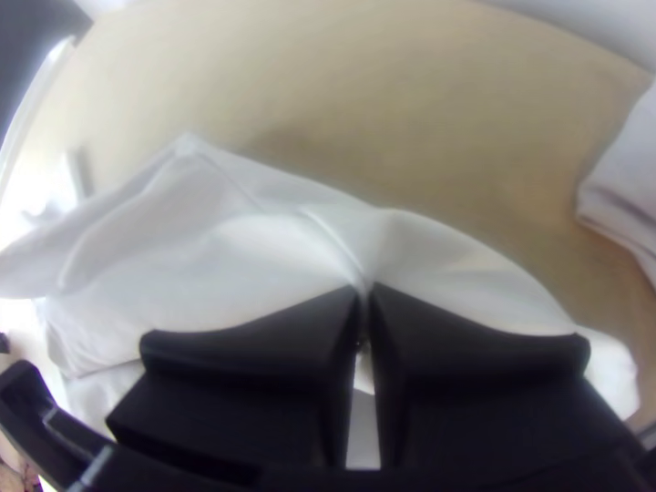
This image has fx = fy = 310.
Q: For this image, is the camera closer to the spot at (220, 15) or not, when compared with the spot at (594, 321)? Answer yes or no.
A: No
Q: What's the camera depth reading for the spot at (374, 192) in cm?
A: 17.0
Q: Tell me which of the spot at (281, 138) and the spot at (545, 240) sits nearer to the lens.
A: spot at (545, 240)
Q: If you measured straight from the spot at (594, 321) to the spot at (374, 192) with a ruler, what would you get in cm?
A: 15.0
